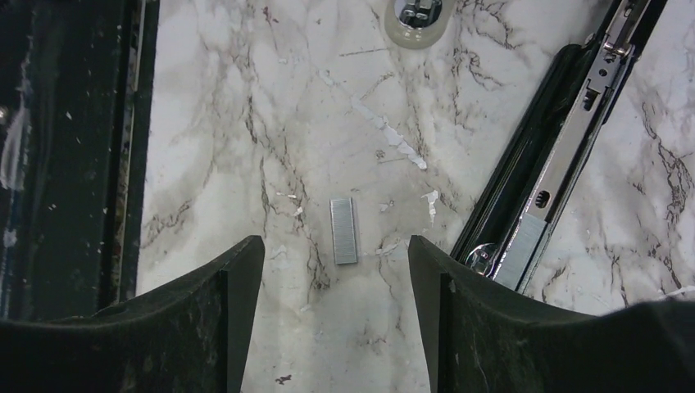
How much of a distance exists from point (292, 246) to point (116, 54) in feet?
0.575

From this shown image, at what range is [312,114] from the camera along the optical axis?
0.704ft

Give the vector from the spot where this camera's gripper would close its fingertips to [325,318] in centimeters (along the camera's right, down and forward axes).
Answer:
(-0.8, 4.8, 5.0)

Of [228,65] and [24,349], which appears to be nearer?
[24,349]

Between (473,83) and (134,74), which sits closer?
(473,83)

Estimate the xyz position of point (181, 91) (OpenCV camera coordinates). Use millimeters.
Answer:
(-107, -69, 225)

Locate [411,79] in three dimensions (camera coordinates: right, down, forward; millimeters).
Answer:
(37, -71, 211)

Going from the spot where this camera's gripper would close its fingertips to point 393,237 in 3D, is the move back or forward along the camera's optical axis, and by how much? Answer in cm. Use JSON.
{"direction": "forward", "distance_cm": 5.2}

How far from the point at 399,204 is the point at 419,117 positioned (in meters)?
0.052

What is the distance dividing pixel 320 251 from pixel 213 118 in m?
0.107

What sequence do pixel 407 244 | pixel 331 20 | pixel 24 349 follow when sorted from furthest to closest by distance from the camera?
pixel 331 20 > pixel 407 244 > pixel 24 349

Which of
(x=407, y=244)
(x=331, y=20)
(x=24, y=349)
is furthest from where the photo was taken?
(x=331, y=20)

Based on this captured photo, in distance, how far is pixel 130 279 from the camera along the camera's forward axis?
214mm

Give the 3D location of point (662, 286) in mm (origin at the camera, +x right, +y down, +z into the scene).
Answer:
(164, 46, 184)

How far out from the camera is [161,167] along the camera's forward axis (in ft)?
0.723

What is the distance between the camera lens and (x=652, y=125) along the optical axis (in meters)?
0.194

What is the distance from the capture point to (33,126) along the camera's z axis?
230 mm

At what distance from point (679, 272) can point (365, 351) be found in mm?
170

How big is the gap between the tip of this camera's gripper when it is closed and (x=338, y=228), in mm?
55

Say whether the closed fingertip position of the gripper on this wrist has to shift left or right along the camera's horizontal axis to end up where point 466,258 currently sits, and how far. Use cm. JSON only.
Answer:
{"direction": "right", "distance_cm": 6.7}

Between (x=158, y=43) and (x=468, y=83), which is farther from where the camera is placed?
(x=158, y=43)

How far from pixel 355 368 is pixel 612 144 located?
0.189 meters

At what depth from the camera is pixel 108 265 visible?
21.5 centimetres

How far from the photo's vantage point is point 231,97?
0.221m

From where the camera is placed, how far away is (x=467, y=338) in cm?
7.7

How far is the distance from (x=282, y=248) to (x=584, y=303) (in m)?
0.167

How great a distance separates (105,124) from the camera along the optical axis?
8.93 inches
